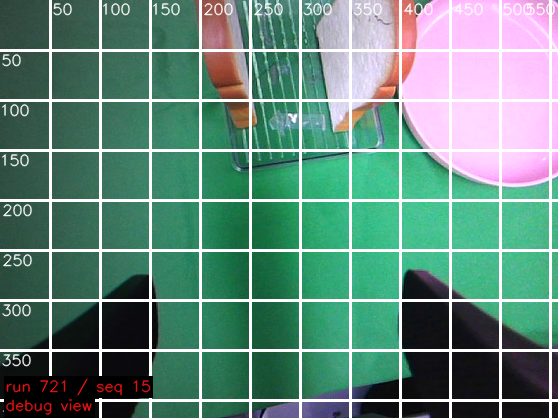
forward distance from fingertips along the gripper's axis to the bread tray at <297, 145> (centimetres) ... 30.1
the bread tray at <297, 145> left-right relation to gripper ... right
